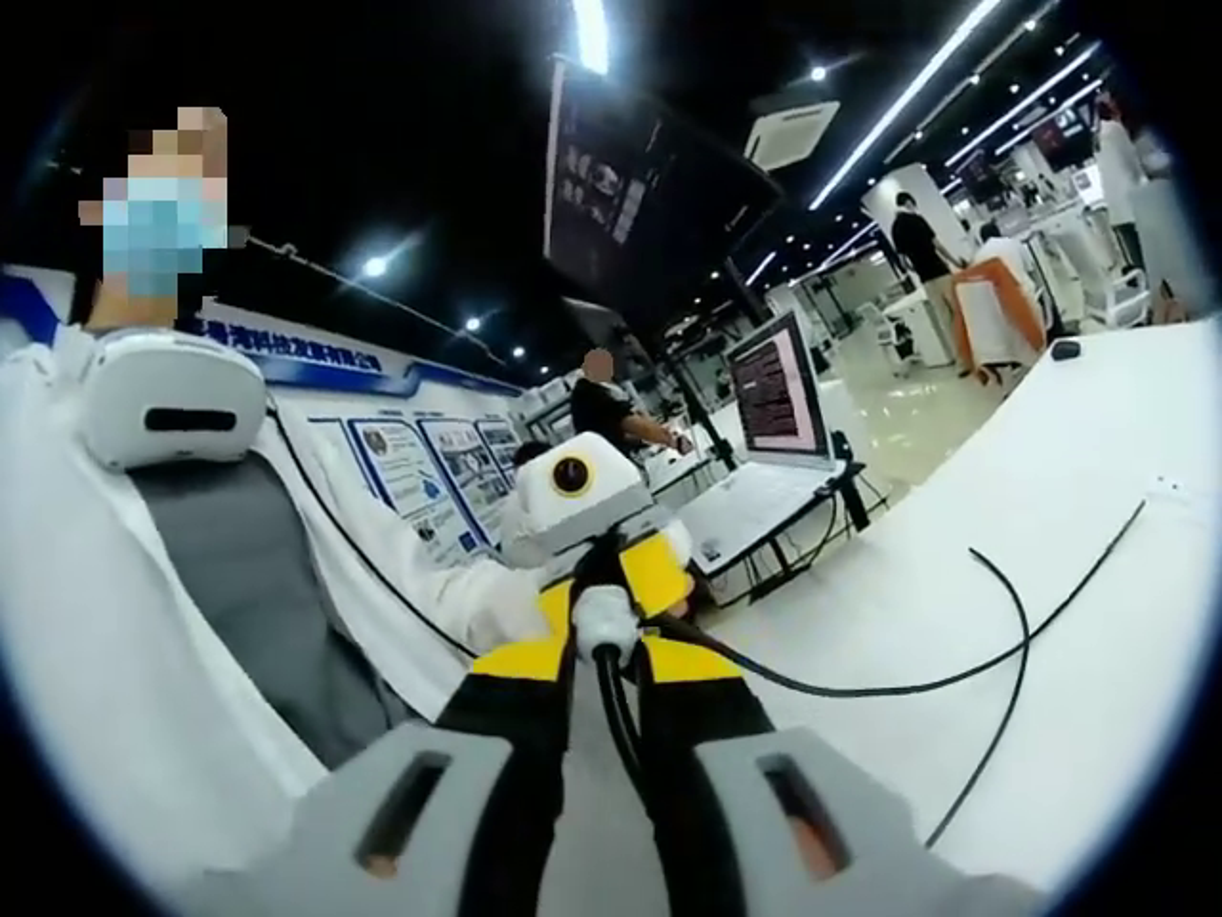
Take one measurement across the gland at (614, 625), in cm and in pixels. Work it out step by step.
True size ≈ 1.9 cm
Edge pixels: (576, 630), (639, 622)
Size in pixels = √((639 - 576)² + (630 - 622)²) = 64 px
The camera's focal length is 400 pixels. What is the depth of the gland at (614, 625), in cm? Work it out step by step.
Distance from the camera = focal length · true size / size in pixels = 400 · 1.9 / 64 = 11.9 cm
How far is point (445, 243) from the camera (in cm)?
260.3
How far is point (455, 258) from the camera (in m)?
2.83
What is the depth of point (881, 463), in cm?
230.5
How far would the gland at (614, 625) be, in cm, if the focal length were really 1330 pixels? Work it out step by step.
Distance from the camera = focal length · true size / size in pixels = 1330 · 1.9 / 64 = 39.5 cm
